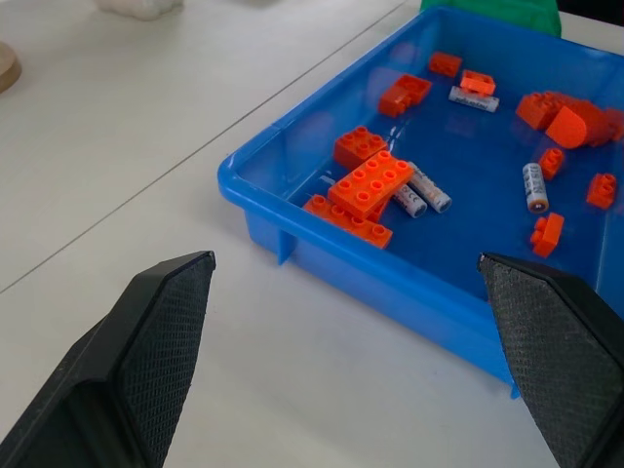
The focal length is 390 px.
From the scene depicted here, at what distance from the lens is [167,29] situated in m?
0.445

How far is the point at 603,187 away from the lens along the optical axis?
0.963 ft

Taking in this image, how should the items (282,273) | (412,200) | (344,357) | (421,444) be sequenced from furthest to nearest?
(412,200) → (282,273) → (344,357) → (421,444)

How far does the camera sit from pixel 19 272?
224 millimetres

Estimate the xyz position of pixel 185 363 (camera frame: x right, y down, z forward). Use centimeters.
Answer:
(-2.7, 2.7, 8.1)

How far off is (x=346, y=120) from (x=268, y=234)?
5.29 inches

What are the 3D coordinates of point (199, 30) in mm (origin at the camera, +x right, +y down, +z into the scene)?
(-132, -246, 451)

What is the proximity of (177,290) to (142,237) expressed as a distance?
188mm

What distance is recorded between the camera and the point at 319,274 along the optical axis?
9.20 inches

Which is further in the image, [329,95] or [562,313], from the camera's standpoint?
[329,95]

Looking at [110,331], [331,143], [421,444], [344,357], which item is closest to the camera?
[110,331]

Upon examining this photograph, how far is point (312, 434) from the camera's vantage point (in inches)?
7.19

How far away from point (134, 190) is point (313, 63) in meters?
0.249

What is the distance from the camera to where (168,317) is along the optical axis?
0.073 m

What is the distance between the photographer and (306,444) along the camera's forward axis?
0.180 meters

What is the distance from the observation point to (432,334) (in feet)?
0.694

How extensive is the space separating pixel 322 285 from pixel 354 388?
0.208 feet

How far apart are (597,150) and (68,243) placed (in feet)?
1.418

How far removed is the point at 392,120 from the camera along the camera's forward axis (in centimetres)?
34.8

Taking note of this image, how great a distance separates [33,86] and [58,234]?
197 millimetres

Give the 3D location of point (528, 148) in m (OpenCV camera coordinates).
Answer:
(0.193, -0.079, 0.338)

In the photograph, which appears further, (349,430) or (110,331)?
(349,430)

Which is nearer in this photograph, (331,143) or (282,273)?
(282,273)
